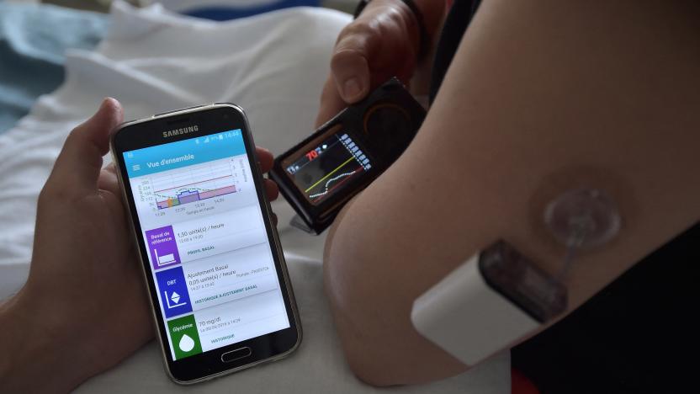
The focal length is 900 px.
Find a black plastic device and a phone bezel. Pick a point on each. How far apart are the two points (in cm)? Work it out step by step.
Black plastic device: at (347, 153), depth ≈ 50.0 cm
Phone bezel: at (206, 125), depth ≈ 49.7 cm
Difference across the image ≈ 7.9 cm
Depth difference = 50.0 - 49.7 = 0.3 cm
Total distance = sqrt(difference across the image^2 + depth difference^2) = sqrt(7.9^2 + 0.3^2) = 7.9 cm
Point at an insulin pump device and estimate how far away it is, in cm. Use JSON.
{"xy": [511, 282], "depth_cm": 35.0}
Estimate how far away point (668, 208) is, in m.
0.36
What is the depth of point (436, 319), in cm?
36.8
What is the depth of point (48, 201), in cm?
46.2
